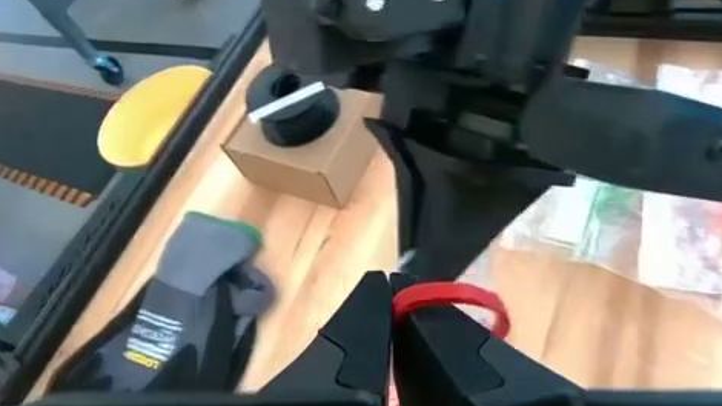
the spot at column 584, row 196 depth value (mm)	330
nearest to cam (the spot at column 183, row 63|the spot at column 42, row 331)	spot at column 42, row 331
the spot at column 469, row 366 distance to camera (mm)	65
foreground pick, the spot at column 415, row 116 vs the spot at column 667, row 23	spot at column 415, row 116
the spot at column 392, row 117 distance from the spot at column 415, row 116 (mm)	12
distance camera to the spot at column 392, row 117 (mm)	197
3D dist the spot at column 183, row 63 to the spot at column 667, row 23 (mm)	1986
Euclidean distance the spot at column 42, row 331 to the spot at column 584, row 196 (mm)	432
